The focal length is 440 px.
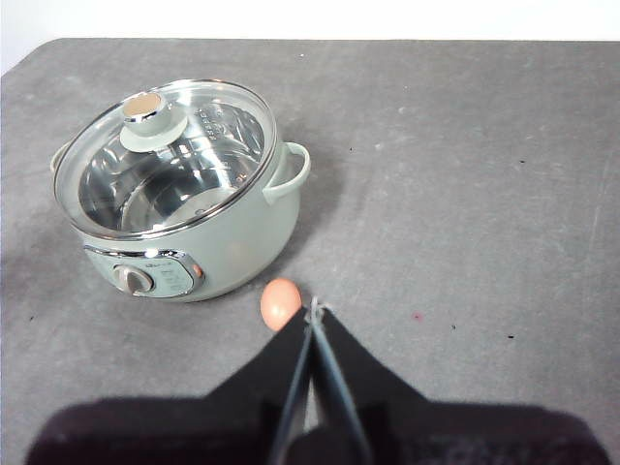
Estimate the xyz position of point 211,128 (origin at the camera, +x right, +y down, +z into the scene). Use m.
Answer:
(-0.128, -0.124, 0.527)

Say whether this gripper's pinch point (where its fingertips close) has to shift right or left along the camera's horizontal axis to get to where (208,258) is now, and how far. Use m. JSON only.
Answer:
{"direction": "left", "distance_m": 0.107}

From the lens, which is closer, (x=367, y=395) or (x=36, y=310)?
(x=367, y=395)

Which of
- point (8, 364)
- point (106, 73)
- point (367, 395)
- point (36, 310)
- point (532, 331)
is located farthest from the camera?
point (106, 73)

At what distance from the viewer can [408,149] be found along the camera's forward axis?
60.3 centimetres

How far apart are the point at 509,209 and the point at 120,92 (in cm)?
69.3

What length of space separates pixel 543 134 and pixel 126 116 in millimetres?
506

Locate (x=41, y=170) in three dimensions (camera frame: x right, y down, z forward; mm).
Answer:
(-439, -97, 697)

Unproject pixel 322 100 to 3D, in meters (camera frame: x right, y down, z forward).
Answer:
(0.007, -0.210, 0.700)

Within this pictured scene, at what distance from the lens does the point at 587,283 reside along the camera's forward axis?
444 millimetres

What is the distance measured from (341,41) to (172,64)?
32.5cm

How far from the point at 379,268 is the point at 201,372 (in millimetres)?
219

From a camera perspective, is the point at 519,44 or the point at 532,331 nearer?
the point at 532,331

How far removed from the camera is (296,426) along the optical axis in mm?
99

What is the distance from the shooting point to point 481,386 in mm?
400

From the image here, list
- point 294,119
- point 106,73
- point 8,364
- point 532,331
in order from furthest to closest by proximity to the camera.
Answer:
1. point 106,73
2. point 294,119
3. point 8,364
4. point 532,331

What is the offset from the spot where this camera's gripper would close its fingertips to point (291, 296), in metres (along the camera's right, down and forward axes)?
(-0.027, 0.042, 0.314)

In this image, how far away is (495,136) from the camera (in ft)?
1.938

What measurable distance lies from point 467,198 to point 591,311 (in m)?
0.181

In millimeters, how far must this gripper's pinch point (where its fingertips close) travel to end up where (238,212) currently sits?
295

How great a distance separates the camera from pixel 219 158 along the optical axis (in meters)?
0.551

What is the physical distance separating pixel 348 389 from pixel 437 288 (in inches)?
15.90

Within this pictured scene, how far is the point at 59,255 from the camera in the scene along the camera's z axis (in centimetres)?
58.0

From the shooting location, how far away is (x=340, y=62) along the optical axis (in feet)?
2.489

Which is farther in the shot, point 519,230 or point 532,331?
point 519,230

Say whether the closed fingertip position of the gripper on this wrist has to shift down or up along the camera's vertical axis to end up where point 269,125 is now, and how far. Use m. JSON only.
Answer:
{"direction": "up", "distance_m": 0.140}

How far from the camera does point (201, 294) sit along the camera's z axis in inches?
18.21
